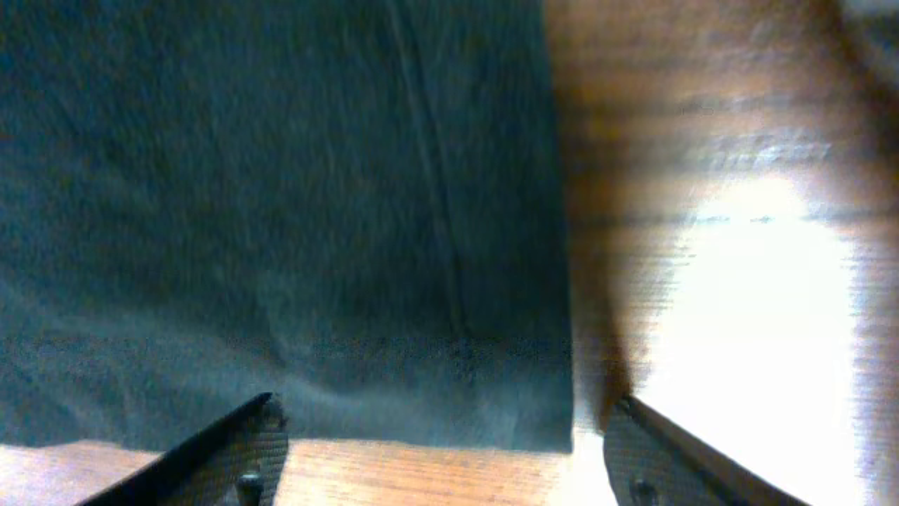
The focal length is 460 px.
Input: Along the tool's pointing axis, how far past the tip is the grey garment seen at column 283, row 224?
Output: Roughly 0.016 meters ahead of the tips.
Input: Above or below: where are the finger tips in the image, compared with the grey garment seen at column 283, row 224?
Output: The finger tips appear below the grey garment seen at column 283, row 224 in the image.
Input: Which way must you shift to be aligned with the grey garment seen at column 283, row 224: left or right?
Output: Left, as far as I can tell.
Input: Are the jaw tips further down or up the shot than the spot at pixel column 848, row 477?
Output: In the shot, the jaw tips appear further up.
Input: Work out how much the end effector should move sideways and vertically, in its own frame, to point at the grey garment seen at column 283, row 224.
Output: The gripper should go 0.034 meters left and 0.037 meters up.
